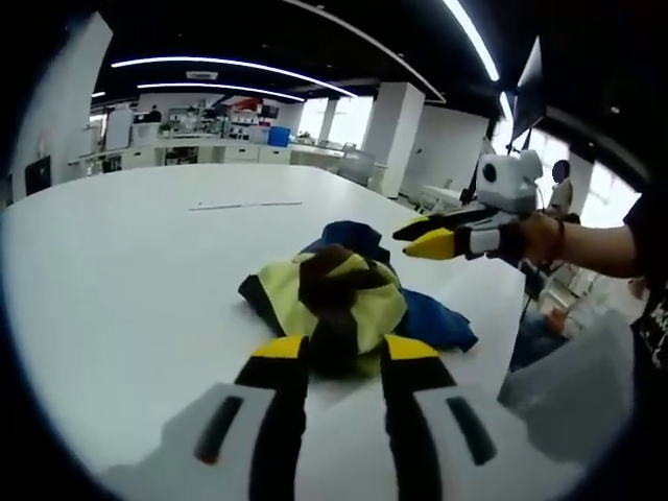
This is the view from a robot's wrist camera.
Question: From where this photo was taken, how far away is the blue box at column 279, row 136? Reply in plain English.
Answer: The z-distance from the camera to the blue box at column 279, row 136 is 242cm.

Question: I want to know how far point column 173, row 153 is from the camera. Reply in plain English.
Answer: Point column 173, row 153 is at a depth of 334cm.

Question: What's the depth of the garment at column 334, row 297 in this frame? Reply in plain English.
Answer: The distance from the camera to the garment at column 334, row 297 is 18cm.

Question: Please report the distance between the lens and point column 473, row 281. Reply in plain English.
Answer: The image puts point column 473, row 281 at a depth of 40cm.

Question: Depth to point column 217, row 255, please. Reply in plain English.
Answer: The camera sees point column 217, row 255 at a depth of 28cm.

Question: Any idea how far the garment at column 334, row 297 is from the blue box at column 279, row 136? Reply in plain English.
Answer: The straight-line distance between the garment at column 334, row 297 and the blue box at column 279, row 136 is 275cm.

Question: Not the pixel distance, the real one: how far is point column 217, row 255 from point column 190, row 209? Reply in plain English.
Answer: The straight-line distance between point column 217, row 255 and point column 190, row 209 is 20cm.

